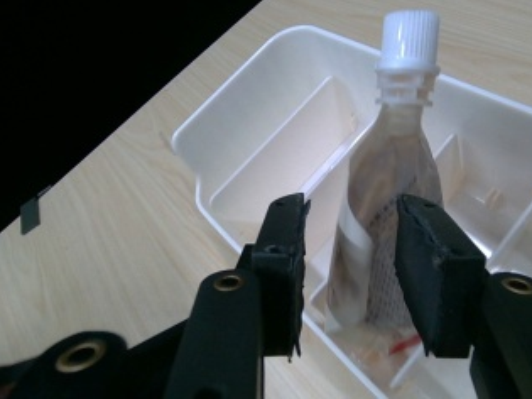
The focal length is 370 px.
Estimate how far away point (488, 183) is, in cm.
22.3
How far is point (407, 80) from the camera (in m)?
0.097
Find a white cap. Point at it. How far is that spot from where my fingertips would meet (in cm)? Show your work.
Where the fingertips would meet: pixel (344, 217), depth ≈ 11.2 cm
White cap: pixel (409, 48), depth ≈ 9.7 cm
Ahead = object depth − fingertip depth = 9.7 − 11.2 = -1.5 cm
Right of the fingertips ≈ 1.6 cm
Down from the fingertips ≈ -4.6 cm
Total distance = √(ahead² + right² + down²) = √((-1.5)² + 1.6² + (-4.6)²) = 5.1 cm
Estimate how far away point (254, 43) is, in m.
0.425
